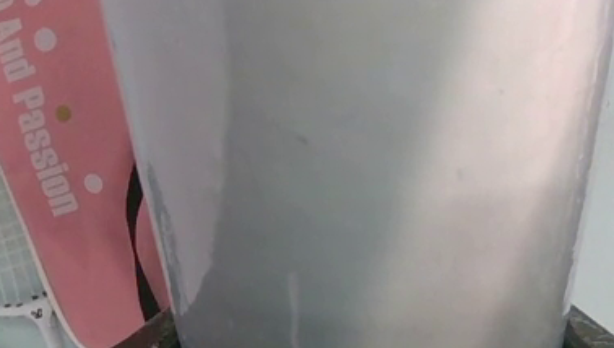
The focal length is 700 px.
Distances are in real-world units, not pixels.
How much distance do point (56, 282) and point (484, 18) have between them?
0.370 m

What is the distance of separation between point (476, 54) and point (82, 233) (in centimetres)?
34.7

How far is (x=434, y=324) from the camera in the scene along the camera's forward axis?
0.083m

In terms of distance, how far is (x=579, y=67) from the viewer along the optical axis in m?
0.075

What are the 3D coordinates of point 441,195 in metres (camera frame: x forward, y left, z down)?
(0.075, -0.015, 0.002)

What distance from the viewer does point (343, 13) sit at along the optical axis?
0.066 m

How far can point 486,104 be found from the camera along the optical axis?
0.071 metres

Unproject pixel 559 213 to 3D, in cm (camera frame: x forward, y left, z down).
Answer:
(8.3, -3.1, 0.5)

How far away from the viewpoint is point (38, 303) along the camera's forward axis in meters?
0.426

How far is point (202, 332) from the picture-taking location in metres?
0.098

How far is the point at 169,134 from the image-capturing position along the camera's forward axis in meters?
0.081

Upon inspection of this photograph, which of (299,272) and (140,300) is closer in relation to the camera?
(299,272)

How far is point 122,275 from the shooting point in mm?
380

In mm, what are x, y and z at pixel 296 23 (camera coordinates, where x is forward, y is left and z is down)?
(67, 1, -14)

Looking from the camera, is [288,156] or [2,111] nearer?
[288,156]

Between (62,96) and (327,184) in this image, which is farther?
(62,96)

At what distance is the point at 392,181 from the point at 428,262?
12 mm

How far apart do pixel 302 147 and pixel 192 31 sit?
0.62 inches

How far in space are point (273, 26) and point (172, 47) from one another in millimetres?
12

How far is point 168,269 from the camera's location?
99mm

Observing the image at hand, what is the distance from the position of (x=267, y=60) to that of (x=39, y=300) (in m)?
0.398
